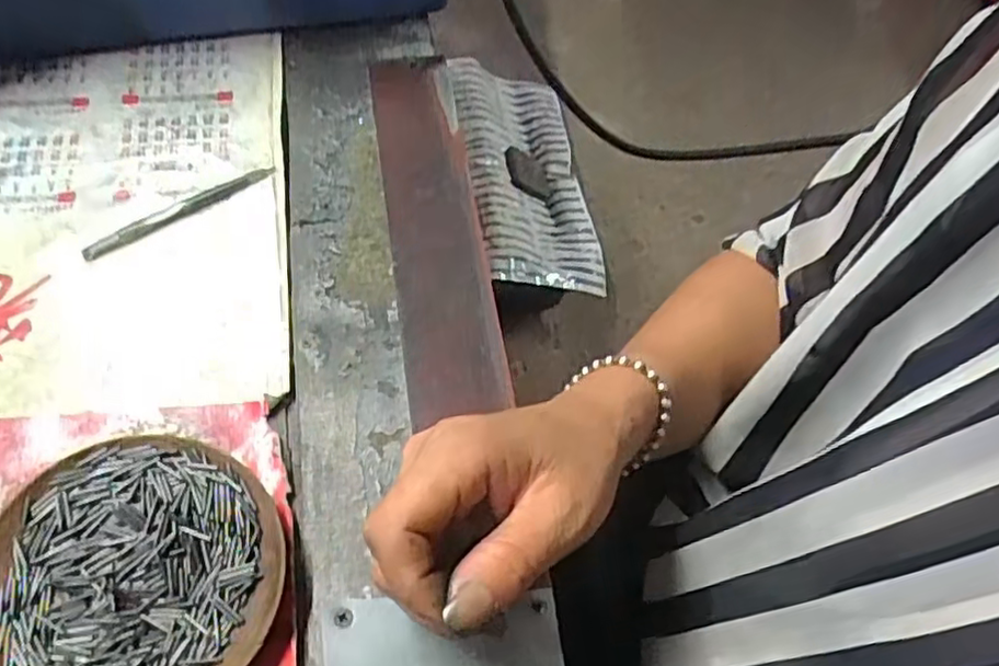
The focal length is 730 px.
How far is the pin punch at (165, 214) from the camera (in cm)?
38.3
